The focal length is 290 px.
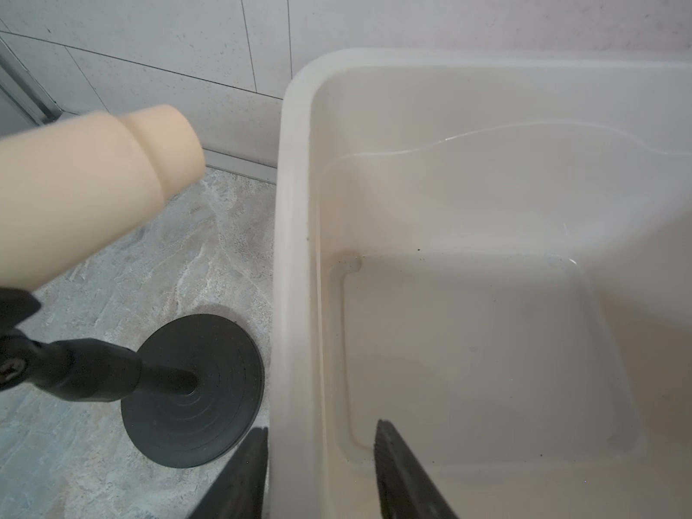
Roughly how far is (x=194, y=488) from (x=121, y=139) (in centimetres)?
23.9

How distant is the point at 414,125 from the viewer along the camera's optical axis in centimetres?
16.1

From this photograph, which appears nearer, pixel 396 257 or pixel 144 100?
pixel 396 257

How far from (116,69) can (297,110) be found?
0.990 feet

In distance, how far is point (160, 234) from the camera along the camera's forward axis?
281 mm

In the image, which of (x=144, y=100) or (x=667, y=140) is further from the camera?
(x=144, y=100)

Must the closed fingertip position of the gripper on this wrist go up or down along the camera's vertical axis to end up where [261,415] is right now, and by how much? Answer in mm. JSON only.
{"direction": "down", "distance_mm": 67}

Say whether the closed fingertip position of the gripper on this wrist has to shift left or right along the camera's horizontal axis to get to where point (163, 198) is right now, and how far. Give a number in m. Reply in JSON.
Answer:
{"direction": "left", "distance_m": 0.052}

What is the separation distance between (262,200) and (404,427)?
243mm

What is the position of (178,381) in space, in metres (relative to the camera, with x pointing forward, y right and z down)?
(0.188, -0.116, 0.079)

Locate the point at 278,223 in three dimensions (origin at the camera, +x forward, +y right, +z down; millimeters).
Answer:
(99, -24, -11)

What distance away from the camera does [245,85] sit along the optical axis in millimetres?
277

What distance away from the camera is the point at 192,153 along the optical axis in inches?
3.72

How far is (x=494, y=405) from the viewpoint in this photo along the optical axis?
249 millimetres

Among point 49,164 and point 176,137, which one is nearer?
point 49,164

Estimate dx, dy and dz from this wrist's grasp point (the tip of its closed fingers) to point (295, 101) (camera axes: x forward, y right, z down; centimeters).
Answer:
(3.1, -1.5, -11.7)

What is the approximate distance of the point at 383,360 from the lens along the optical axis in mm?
247

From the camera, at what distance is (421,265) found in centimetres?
28.3

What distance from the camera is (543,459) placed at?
23.7 cm

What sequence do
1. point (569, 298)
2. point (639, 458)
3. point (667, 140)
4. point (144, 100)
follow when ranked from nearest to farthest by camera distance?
point (667, 140) < point (639, 458) < point (569, 298) < point (144, 100)

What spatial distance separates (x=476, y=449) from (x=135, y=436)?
0.877 ft

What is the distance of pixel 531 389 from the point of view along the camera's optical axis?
258 millimetres

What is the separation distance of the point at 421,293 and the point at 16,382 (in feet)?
0.853

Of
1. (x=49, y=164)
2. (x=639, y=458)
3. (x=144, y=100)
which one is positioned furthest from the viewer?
(x=144, y=100)

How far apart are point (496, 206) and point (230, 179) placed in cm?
26.0

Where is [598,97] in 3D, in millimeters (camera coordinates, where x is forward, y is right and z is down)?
(159, 125, -75)

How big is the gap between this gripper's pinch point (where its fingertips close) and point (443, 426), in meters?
0.183
